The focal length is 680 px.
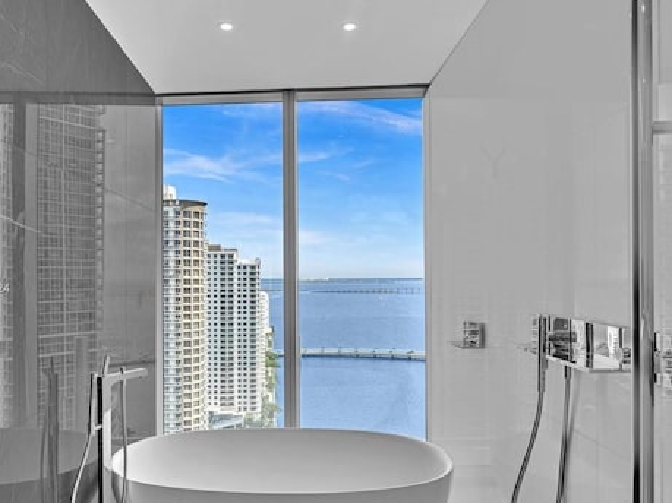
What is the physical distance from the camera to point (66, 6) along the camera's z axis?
262 cm

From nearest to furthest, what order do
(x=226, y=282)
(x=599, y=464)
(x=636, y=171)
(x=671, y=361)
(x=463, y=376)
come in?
(x=636, y=171), (x=671, y=361), (x=599, y=464), (x=463, y=376), (x=226, y=282)

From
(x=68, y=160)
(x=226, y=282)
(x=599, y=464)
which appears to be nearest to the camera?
(x=599, y=464)

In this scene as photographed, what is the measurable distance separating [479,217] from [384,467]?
139cm

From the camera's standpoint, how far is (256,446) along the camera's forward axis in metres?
3.62

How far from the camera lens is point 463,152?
3.32 m

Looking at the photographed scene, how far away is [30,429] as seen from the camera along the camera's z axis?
2161 millimetres

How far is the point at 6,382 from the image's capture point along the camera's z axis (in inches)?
78.1

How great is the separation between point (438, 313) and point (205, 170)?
1722mm

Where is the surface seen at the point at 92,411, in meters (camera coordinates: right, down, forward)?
(-1.00, 0.66, 2.68)

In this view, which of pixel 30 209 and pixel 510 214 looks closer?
pixel 30 209

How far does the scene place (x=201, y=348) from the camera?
14.0 ft

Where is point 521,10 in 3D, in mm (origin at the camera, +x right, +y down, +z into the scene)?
(660, -857, 2514)

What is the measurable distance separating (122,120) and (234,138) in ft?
3.44

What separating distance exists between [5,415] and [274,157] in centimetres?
267

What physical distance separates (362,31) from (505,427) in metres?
1.94

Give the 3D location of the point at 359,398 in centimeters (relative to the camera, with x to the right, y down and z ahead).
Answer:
(15, 93, 424)

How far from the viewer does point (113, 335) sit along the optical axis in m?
3.11

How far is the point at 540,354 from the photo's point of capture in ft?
7.23

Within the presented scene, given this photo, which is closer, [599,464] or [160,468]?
[599,464]

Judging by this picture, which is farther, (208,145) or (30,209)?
(208,145)

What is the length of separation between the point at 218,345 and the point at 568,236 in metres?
2.71

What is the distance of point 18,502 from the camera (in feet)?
6.67
